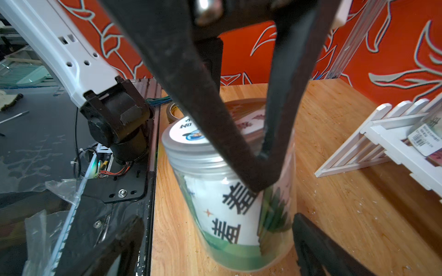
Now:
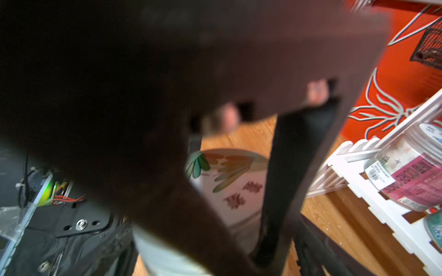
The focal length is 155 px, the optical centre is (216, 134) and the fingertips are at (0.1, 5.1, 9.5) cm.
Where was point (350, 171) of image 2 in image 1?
[388, 136]
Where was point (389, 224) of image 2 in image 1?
[436, 190]
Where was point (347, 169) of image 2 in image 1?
[385, 135]
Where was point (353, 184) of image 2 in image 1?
[392, 150]
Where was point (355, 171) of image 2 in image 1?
[394, 137]
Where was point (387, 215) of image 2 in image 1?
[434, 181]
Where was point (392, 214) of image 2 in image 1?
[441, 179]
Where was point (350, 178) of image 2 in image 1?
[387, 144]
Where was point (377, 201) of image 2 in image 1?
[422, 166]
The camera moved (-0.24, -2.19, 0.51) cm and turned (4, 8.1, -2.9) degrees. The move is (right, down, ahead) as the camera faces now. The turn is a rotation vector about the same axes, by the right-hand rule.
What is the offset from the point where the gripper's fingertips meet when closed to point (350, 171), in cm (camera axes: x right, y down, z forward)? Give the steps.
Same point in image 1: (388, 136)
Lens distortion: small, but non-square pixels can throw off triangulation
Estimated depth ~ 23.6 cm
Right of the camera ~ 20.6 cm
Down from the camera ~ 5.2 cm
From the fingertips = (right, down, depth) - fingertips = (20.6, 5.2, 23.6) - (0.1, 5.1, 9.5) = (20.5, 0.1, 14.1) cm
Would closing now pinch that exact spot? no
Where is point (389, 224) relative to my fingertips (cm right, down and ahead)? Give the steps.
Same point in image 1: (436, 190)
Lens distortion: small, but non-square pixels can throw off triangulation
Estimated depth ~ 18.8 cm
Right of the camera ~ 21.1 cm
Down from the camera ~ 10.3 cm
From the fingertips = (right, down, depth) - fingertips = (21.1, 10.3, 18.8) - (0.1, 5.1, 9.5) = (21.0, 5.2, 9.3) cm
Would closing now pinch that exact spot? no
